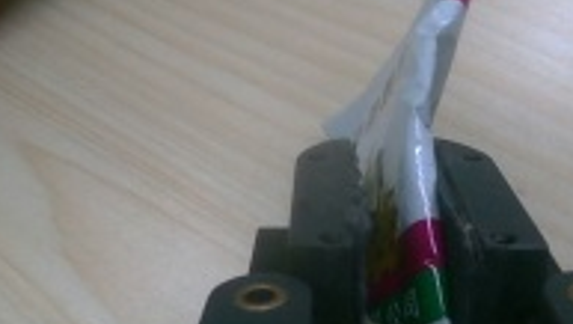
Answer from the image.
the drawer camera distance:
Not in this picture
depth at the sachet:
8.6 centimeters
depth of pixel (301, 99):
17.9 centimeters
